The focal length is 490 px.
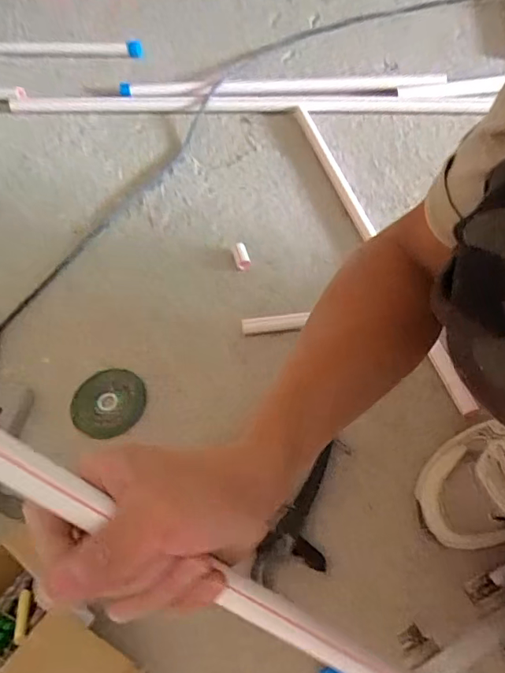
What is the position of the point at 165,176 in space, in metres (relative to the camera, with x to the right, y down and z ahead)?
(-0.144, -0.265, 0.830)

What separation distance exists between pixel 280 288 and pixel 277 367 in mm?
139

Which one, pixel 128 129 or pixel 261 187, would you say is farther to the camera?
pixel 128 129

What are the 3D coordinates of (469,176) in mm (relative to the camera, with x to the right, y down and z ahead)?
(123, -90, 272)

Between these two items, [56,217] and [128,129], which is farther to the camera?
[128,129]

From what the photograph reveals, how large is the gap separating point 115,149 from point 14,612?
73.0cm

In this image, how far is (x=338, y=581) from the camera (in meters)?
0.484

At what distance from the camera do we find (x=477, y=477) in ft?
1.560

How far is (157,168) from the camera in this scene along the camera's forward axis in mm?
861

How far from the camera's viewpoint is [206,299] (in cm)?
70.4

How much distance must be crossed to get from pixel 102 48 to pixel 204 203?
470 mm

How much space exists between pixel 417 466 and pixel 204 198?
0.525 metres

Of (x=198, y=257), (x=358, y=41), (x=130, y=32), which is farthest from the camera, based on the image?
(x=130, y=32)

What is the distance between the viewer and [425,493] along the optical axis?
0.493 meters

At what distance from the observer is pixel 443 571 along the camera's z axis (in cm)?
48.2

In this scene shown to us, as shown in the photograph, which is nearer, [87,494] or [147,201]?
[87,494]

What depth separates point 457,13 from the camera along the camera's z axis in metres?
1.013

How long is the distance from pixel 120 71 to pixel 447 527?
1057mm

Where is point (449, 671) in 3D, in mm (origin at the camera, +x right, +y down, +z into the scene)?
(154, 262, 363)

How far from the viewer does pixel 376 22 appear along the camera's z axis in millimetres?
1038

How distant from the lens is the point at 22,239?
78.7 centimetres

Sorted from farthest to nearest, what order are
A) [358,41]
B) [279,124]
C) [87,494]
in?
[358,41], [279,124], [87,494]

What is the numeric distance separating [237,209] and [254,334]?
0.789 ft
